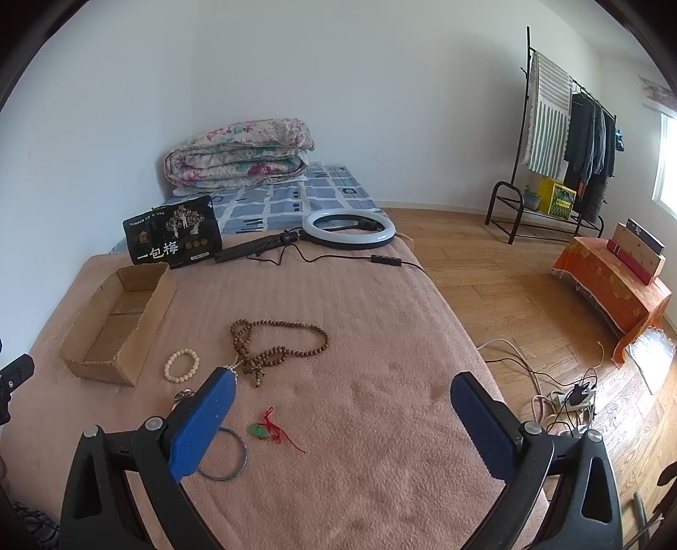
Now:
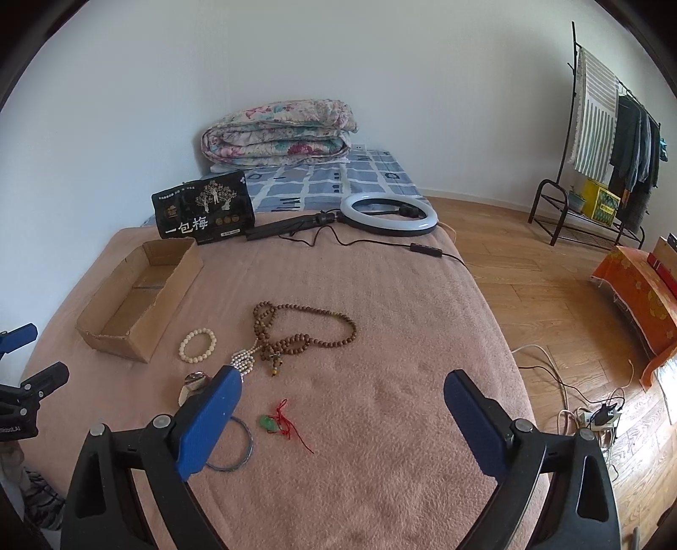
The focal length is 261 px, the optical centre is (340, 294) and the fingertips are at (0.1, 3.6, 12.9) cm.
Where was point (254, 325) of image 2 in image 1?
[234, 342]
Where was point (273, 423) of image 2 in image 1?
[263, 430]
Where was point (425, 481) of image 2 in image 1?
[410, 466]
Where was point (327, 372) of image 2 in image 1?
[306, 379]
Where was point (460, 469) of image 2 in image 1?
[441, 452]
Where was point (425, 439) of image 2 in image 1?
[404, 429]
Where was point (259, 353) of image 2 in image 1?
[241, 367]
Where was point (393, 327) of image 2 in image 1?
[362, 333]
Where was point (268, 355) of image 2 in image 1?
[250, 368]
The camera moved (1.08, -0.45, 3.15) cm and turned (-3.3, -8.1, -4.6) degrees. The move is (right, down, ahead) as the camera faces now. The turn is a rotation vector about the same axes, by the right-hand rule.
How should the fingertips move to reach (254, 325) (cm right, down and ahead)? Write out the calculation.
Same point in image 1: (234, 342)
Lens distortion: too large to triangulate
Depth by eye: about 35.1 cm
Right of the camera: about -12.1 cm
Down from the camera: about 4.4 cm
Offset = (right, down, depth) - fingertips = (-12.1, 4.4, 35.1) - (0.1, 3.6, 12.9) = (-12.2, 0.8, 22.2) cm
If I closed now, would that point be between the fingertips? no
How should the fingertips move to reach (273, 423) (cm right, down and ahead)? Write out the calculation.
Same point in image 1: (263, 430)
Lens distortion: too large to triangulate
Depth by eye: about 25.7 cm
Right of the camera: about -7.5 cm
Down from the camera: about 14.3 cm
Offset = (right, down, depth) - fingertips = (-7.5, 14.3, 25.7) - (0.1, 3.6, 12.9) = (-7.6, 10.7, 12.8) cm
If I closed now, would that point be between the fingertips? no
